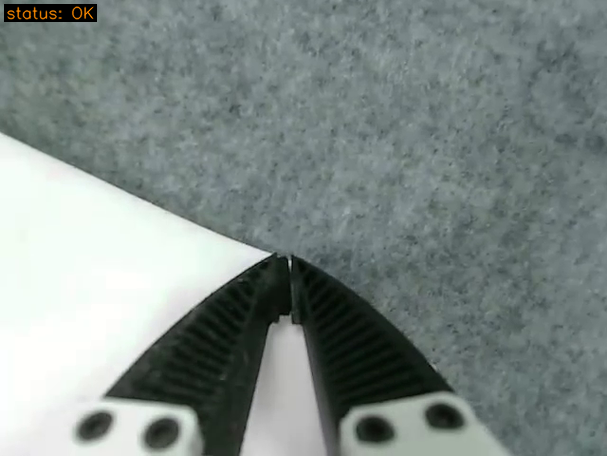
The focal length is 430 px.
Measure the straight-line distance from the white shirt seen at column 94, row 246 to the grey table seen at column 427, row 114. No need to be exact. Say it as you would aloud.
ten centimetres
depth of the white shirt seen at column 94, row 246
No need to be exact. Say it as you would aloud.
twelve centimetres
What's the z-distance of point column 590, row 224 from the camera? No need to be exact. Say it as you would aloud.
fifteen centimetres
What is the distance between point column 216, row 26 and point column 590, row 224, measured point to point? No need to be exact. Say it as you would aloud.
fourteen centimetres
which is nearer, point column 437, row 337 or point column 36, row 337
point column 36, row 337
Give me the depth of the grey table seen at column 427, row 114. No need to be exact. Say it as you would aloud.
thirteen centimetres
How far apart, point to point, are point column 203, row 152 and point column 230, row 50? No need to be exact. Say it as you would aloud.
three centimetres
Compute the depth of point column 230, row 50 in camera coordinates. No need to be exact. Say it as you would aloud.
twelve centimetres
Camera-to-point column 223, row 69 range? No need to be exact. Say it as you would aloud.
twelve centimetres
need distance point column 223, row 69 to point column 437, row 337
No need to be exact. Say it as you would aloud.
eleven centimetres
